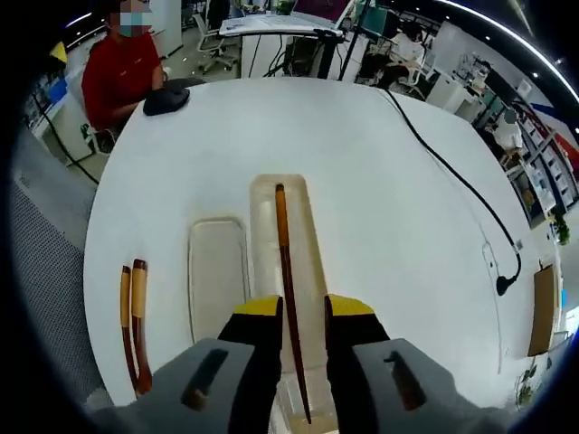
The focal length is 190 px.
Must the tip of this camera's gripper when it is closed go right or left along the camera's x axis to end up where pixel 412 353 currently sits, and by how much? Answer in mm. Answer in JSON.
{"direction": "right", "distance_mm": 30}

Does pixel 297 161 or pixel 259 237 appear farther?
pixel 297 161

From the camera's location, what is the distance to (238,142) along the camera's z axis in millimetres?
224

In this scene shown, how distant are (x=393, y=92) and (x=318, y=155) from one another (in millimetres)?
399

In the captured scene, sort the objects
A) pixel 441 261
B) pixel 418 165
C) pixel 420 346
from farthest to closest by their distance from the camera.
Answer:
1. pixel 418 165
2. pixel 441 261
3. pixel 420 346

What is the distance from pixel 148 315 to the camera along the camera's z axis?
0.116 m

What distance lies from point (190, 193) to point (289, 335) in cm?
16.8

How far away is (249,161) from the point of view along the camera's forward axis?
212 millimetres

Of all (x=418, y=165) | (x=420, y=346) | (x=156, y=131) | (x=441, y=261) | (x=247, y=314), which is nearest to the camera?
(x=247, y=314)

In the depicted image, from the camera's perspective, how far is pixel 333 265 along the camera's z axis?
170mm

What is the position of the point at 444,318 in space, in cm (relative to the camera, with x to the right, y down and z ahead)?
(17.9, 13.0, 15.4)

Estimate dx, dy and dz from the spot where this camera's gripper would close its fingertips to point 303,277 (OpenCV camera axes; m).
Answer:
(-0.007, -0.001, 0.026)

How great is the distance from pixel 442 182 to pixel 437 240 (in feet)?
0.426

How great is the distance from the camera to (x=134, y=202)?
0.535 ft

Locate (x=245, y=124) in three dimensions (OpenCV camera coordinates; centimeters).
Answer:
(-7.4, -12.5, 24.3)

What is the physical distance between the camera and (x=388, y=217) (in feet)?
0.676

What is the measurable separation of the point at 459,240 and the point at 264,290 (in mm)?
282

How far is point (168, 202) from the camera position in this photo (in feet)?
0.563

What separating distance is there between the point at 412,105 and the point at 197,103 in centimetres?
51.7

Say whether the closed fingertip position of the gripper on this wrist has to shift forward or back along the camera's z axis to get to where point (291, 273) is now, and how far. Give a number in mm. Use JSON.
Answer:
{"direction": "forward", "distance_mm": 29}

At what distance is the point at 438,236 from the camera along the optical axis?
8.18 inches

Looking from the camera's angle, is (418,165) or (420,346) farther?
(418,165)

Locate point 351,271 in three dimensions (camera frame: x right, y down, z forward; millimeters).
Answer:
(50, 56, 170)

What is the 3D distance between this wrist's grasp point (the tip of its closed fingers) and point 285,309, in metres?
0.035

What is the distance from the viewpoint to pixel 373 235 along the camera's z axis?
0.192 meters

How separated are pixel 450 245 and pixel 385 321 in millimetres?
155
